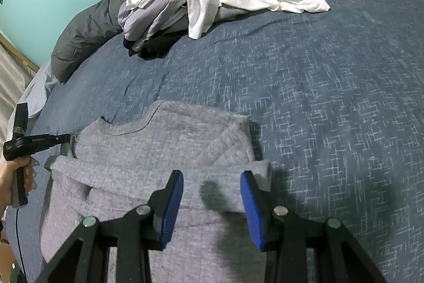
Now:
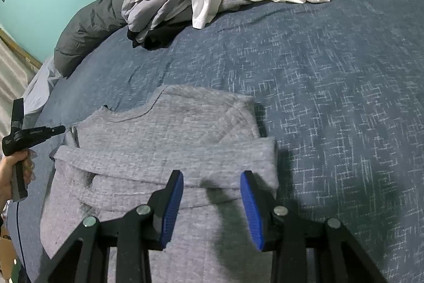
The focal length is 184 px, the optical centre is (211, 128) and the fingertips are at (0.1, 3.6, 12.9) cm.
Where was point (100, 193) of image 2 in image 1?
[96, 206]
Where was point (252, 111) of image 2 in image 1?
[248, 132]
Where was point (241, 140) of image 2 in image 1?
[236, 162]
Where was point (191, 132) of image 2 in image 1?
[187, 151]
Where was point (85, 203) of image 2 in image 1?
[82, 215]
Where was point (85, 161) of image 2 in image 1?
[82, 173]
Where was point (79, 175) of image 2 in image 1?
[77, 188]
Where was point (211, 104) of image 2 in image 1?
[207, 123]
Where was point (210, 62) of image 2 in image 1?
[206, 76]
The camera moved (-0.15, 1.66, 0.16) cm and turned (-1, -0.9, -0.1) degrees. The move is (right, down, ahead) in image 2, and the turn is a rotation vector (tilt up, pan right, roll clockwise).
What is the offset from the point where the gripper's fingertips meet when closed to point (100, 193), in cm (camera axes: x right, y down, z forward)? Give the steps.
Match in image 1: (96, 206)
Lens distortion: too large to triangulate
Depth by eye ≈ 18.8 cm
Right of the camera ≈ -13.9 cm
Down from the camera ≈ 8.1 cm
From the fingertips = (right, down, depth) - fingertips = (-13.9, 8.1, 18.8) - (0.1, 3.6, 12.9) = (-14.0, 4.5, 5.9) cm
If I closed now, would that point be between the fingertips? no
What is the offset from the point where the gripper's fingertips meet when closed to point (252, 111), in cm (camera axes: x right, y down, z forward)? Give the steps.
Match in image 1: (248, 132)
Lens distortion: small
Without the rotation = (248, 132) rotated by (1, 0.9, 0.1) degrees = (251, 129)
Parallax in y = 129 - 111 = 18 px
Pixels from centre = 129 - 128 = 1 px
Depth = (focal length × move down - pixels from centre × move ahead) / parallax = (184 × 1.66 - 1 × 0.16) / 18 = (305.44 - 0.16) / 18 = 305.28 / 18 = 17.0 cm
Right of the camera = (x - centre x) × depth / focal length = (252 - 211) × 17.0 / 184 = 3.8 cm
Down from the camera = (y - centre y) × depth / focal length = (111 - 128) × 17.0 / 184 = -1.6 cm
From the fingertips = (right, down, depth) - fingertips = (3.8, -1.6, 17.0) - (0.1, 3.6, 12.9) = (3.7, -5.2, 4.1) cm
If I closed now, would that point be between the fingertips? no
